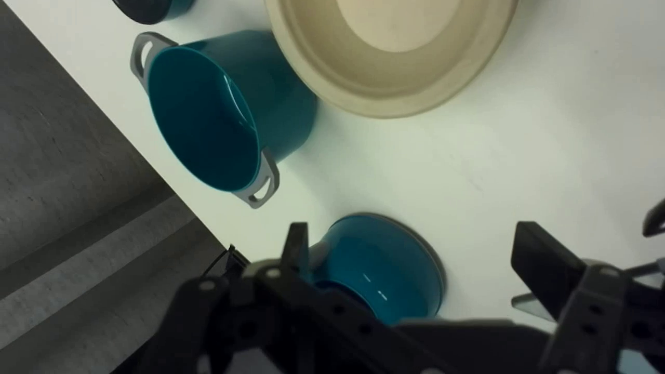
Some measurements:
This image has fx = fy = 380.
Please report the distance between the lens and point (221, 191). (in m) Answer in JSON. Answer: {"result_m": 0.459}
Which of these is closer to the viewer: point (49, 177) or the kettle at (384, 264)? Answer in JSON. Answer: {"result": "kettle at (384, 264)"}
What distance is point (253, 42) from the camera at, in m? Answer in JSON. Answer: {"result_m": 0.281}
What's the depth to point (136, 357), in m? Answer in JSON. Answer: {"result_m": 0.412}
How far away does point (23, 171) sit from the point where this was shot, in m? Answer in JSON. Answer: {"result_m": 0.635}
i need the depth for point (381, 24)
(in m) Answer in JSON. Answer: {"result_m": 0.251}
